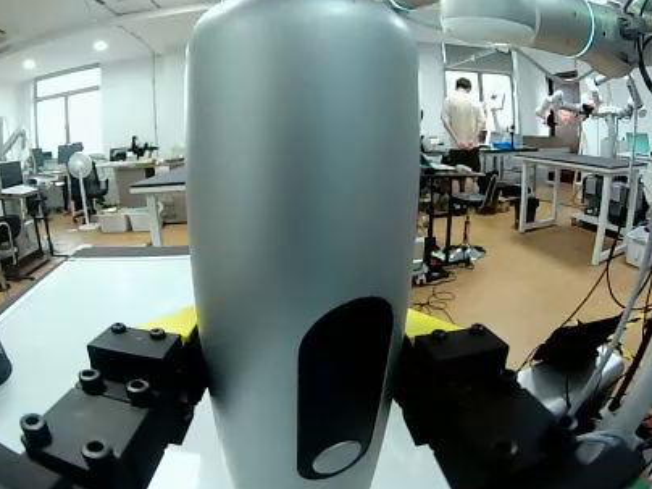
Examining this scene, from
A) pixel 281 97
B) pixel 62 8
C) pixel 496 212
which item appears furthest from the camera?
pixel 496 212

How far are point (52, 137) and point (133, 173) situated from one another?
9.291 feet

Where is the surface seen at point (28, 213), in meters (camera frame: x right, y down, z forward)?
(-3.034, -0.149, 2.512)

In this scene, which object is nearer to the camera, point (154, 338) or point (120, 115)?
point (154, 338)

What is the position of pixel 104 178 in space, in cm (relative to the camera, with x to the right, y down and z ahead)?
(-332.7, -87.2, 427.7)

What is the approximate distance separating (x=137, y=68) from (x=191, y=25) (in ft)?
4.983

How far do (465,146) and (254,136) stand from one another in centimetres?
390.7

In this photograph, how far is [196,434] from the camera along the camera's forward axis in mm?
247

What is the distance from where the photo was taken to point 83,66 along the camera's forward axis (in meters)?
4.137

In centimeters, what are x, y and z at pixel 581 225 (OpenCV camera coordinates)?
(279.6, -6.2, 296.5)

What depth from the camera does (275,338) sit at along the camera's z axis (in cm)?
7.2

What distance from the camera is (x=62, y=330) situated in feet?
1.183

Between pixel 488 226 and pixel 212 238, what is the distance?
11.971ft

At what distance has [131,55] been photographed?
4.174 m

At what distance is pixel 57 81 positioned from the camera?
414.3 cm

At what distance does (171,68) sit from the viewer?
438.8 centimetres

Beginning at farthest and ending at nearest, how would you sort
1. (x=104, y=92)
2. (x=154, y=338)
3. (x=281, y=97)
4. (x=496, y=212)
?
1. (x=104, y=92)
2. (x=496, y=212)
3. (x=154, y=338)
4. (x=281, y=97)

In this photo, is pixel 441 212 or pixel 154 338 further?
pixel 441 212

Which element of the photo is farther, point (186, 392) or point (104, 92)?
point (104, 92)

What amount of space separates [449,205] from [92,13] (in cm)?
421.3

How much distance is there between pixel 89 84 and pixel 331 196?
20.788 feet

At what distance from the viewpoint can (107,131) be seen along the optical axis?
14.894 ft

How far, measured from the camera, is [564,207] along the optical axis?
329.6 centimetres
